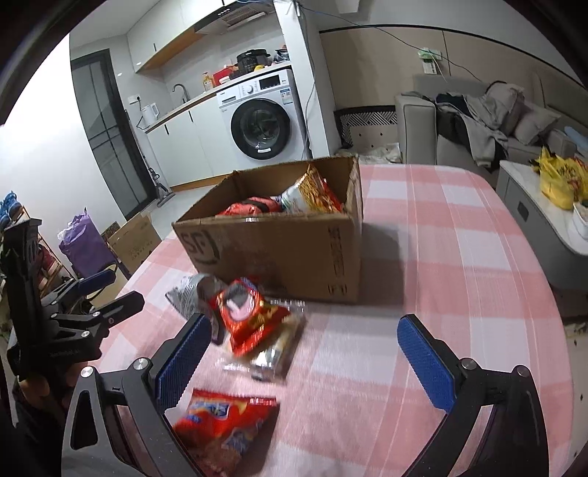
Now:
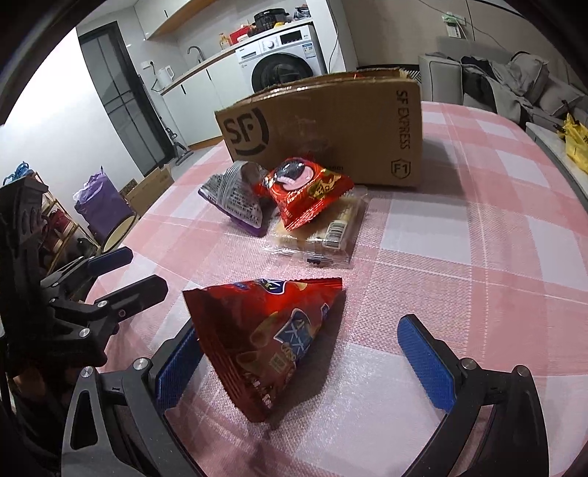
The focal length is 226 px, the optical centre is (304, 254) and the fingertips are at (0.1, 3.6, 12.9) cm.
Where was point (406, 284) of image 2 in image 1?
[327, 402]
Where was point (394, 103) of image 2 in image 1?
[327, 238]
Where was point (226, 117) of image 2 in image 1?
[182, 230]
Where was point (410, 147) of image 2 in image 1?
[344, 274]
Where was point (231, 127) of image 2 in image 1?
[187, 240]
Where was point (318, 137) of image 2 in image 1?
[262, 261]
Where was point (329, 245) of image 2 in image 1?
[267, 370]
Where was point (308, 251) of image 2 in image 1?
[252, 369]
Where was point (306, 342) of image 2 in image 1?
[247, 443]
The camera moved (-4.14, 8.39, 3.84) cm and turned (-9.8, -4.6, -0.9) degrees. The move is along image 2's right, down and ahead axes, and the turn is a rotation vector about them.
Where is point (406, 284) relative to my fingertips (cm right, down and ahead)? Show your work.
Same point in image 1: (327, 402)
Lens distortion: too large to triangulate
Depth: about 15.6 cm
Right of the camera: about 7.6 cm
Down from the camera: about 2.3 cm
From the fingertips = (right, down, depth) - fingertips = (7.6, 2.3, 15.6) - (0.1, 3.6, 12.9) = (7.5, -1.3, 2.7) cm
Would closing now pinch that exact spot? no
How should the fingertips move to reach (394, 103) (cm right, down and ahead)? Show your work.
Same point in image 1: (327, 238)
Lens distortion: too large to triangulate
Depth: about 14.9 cm
Right of the camera: about 7.7 cm
Down from the camera: about -12.8 cm
From the fingertips = (right, down, depth) - fingertips = (7.7, -12.8, 14.9) - (0.1, 3.6, 12.9) = (7.6, -16.4, 2.0) cm
Would closing now pinch that exact spot? no
